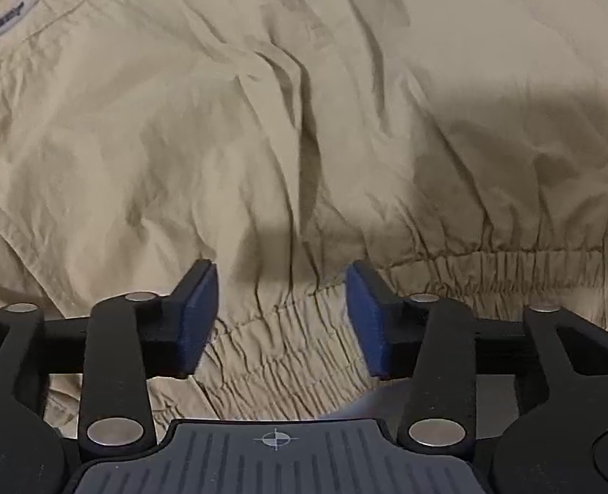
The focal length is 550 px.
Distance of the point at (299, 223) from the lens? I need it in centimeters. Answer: approximately 22.8 cm
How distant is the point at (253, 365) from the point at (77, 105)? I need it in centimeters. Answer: approximately 15.6 cm
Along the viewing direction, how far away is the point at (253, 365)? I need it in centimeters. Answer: approximately 20.6 cm
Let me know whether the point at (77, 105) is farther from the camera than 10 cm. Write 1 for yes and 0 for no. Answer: 1
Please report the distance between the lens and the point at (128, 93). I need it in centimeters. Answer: approximately 25.7 cm
